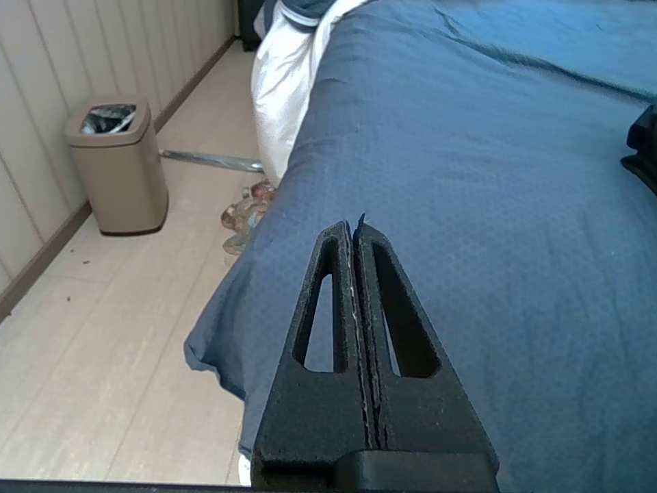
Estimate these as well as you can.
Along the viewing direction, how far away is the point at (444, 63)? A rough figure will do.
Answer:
Around 567 mm
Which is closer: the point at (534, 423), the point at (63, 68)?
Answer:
The point at (534, 423)
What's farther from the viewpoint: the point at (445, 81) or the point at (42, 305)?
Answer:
The point at (42, 305)
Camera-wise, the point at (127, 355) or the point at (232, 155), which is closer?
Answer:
The point at (127, 355)
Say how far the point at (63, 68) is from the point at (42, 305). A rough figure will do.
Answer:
Around 607 mm
